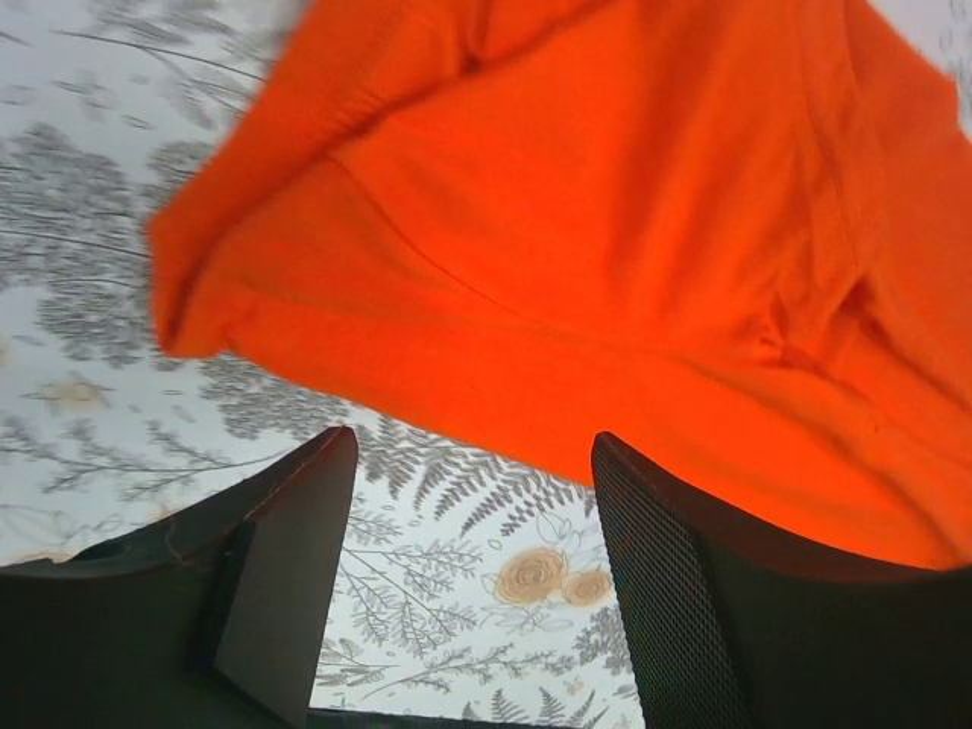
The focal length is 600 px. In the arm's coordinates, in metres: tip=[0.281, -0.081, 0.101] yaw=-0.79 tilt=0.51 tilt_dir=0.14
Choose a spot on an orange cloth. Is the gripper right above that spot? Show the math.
Orange cloth: at (521, 227)
Spot straight below the gripper: (402, 327)
Offset right in the picture ≈ 0.042 m
Offset up in the picture ≈ 0.034 m
Picture right, in the arm's axes = (cos(yaw), sin(yaw)) = (cos(-0.79), sin(-0.79)) = (0.704, -0.710)
Picture up, in the arm's axes = (-sin(yaw), cos(yaw)) = (0.710, 0.704)
Move = offset right · picture right + offset up · picture up = 0.042 · (0.704, -0.710) + 0.034 · (0.710, 0.704) = (0.054, -0.006) m
Target = tip + move = (0.281, -0.081) + (0.054, -0.006) = (0.335, -0.087) m
Distance to move = √(0.054² + (-0.006)²) = 0.054 m
Lined up (within 0.02 m)? 0.054 ≥ 0.02, so no
